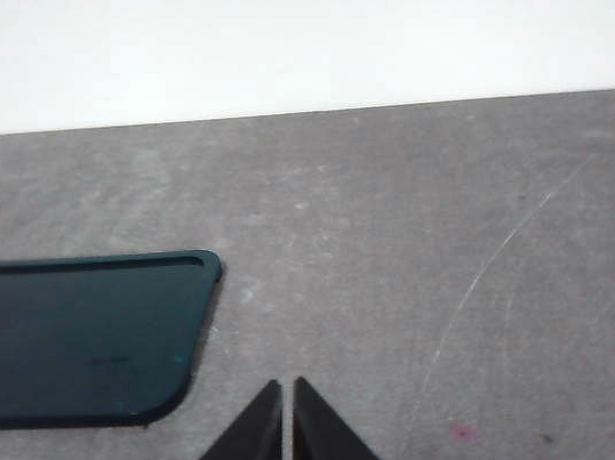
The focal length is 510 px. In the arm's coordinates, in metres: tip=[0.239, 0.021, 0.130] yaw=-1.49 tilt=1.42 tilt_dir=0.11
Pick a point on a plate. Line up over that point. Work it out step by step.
Plate: pixel (48, 337)
Where the gripper would land: below the picture
Error right in the picture ≈ -0.170 m
Error up in the picture ≈ 0.176 m
Picture right, in the arm's axes = (cos(yaw), sin(yaw)) = (cos(-1.49), sin(-1.49)) = (0.081, -0.997)
Picture up, in the arm's axes = (-sin(yaw), cos(yaw)) = (0.997, 0.081)
Move = error right × picture right + error up × picture up = -0.170 × (0.081, -0.997) + 0.176 × (0.997, 0.081) = (0.162, 0.184) m
Target = tip + move = (0.239, 0.021) + (0.162, 0.184) = (0.401, 0.205) m
Distance to move = √(0.162² + 0.184²) = 0.245 m
Already lined up (within 0.02 m)? 0.245 ≥ 0.02, so no
